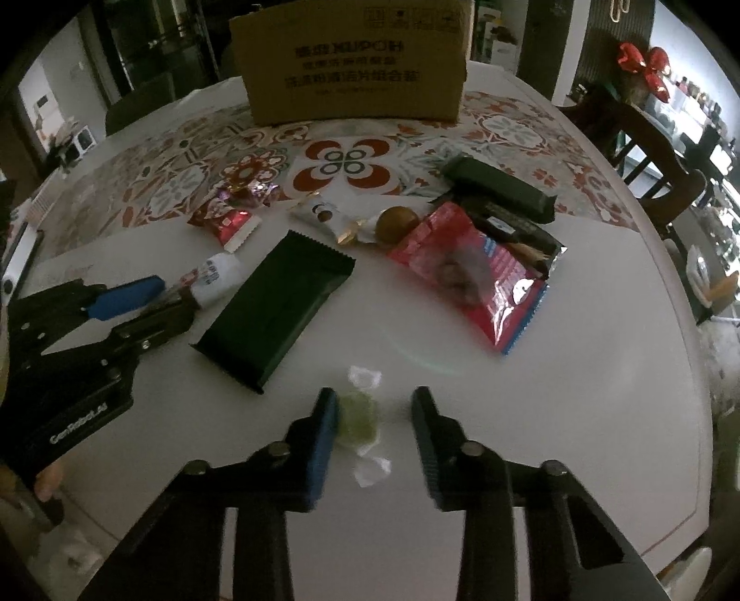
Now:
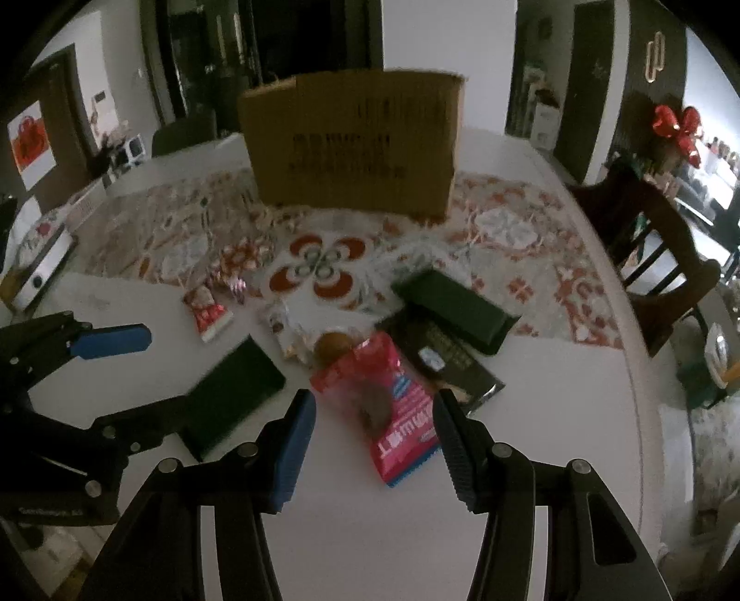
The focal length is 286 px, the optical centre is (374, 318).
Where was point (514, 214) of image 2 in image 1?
[515, 121]
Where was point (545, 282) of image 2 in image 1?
[562, 173]
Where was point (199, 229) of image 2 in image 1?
[186, 164]
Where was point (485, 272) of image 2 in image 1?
[510, 163]
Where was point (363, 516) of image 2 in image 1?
[485, 398]
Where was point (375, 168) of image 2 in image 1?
[386, 74]
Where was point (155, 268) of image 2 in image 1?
[141, 212]
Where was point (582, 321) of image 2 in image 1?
[602, 206]
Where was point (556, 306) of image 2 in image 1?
[578, 192]
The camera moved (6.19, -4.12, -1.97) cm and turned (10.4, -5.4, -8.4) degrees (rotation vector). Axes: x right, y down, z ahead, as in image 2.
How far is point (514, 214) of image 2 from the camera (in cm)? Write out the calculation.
In image 1: (515, 121)
Lens distortion: too large to triangulate
Depth ≈ 29.7 cm
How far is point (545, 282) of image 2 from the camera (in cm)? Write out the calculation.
In image 1: (562, 173)
Lens distortion: too large to triangulate
Depth ≈ 22.9 cm
